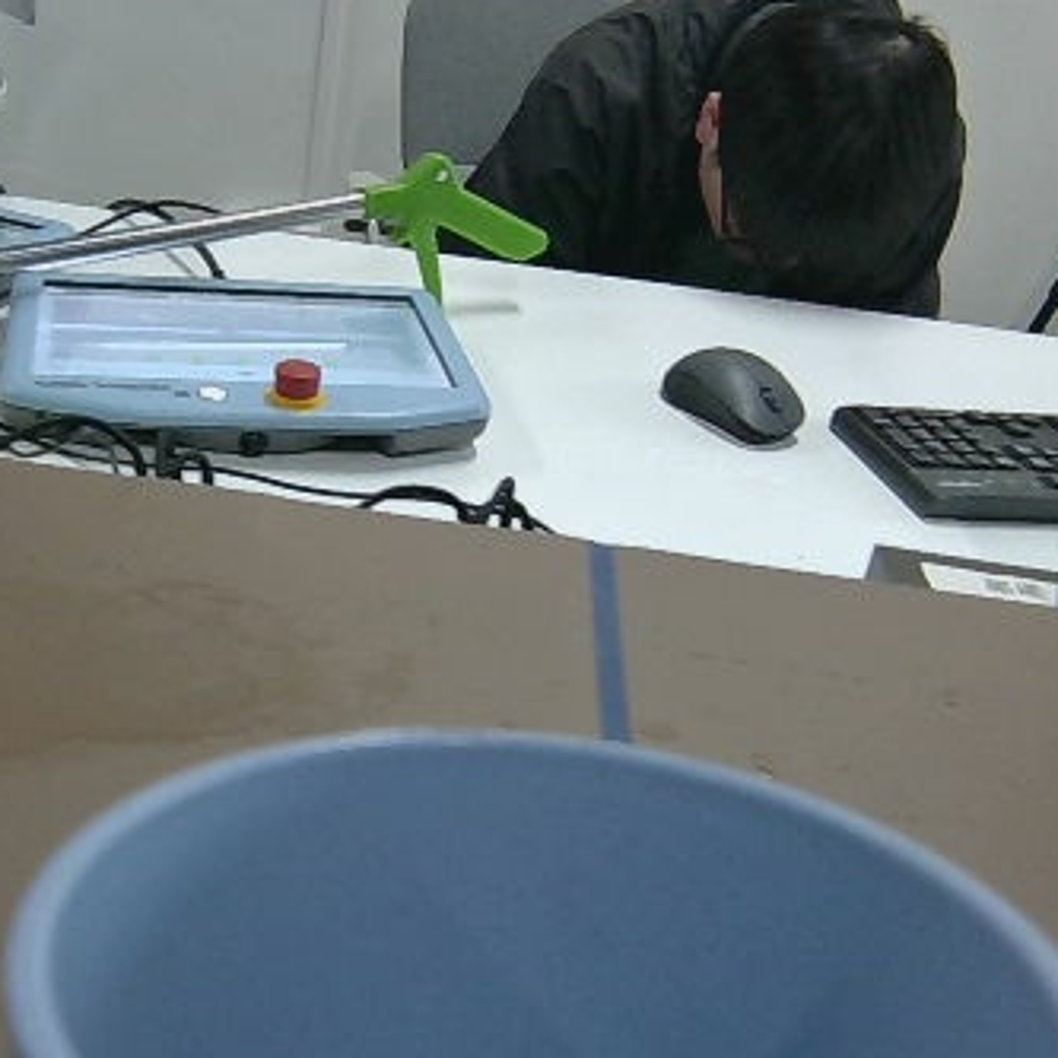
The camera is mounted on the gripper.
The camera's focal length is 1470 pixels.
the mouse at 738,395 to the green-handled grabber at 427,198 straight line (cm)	27.1
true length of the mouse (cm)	9.5
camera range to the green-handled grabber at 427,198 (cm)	107.8
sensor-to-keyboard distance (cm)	93.6
